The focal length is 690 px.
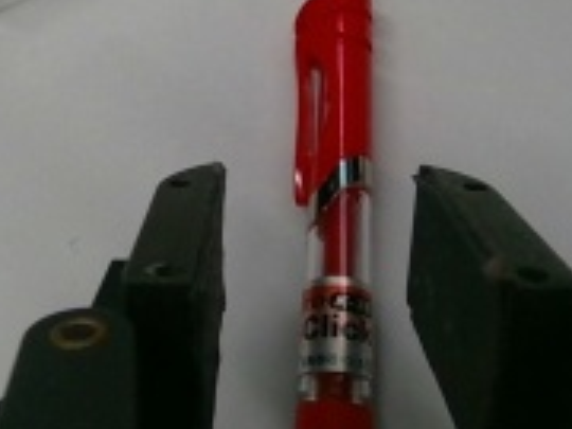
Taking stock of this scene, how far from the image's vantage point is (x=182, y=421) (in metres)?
0.076

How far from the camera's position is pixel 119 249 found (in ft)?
0.432

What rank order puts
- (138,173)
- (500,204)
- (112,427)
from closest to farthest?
(112,427)
(500,204)
(138,173)

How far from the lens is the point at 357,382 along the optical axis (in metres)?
0.111

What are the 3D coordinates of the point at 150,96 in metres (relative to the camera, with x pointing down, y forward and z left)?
(-0.026, 0.147, 0.029)

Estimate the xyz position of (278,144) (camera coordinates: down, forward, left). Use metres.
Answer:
(-0.014, 0.139, 0.002)

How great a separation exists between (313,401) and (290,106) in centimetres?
6.2

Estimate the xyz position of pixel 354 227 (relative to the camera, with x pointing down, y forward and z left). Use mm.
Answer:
(2, 121, -12)

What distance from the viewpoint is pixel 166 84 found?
0.148m

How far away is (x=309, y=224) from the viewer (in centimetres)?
12.6

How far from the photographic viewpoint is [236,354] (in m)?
0.122

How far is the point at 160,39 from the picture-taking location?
0.153 m

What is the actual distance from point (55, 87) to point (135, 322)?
9.4 centimetres

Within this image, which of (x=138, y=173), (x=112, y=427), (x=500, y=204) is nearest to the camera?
(x=112, y=427)

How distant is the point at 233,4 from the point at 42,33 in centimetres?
4.5

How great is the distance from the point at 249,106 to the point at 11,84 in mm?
55

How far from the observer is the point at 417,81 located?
144 mm

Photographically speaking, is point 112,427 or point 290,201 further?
point 290,201

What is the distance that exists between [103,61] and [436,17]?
75 millimetres

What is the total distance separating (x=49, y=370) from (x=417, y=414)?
7.1cm

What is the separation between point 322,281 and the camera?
0.118 m

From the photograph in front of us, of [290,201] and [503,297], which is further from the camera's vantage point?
[290,201]
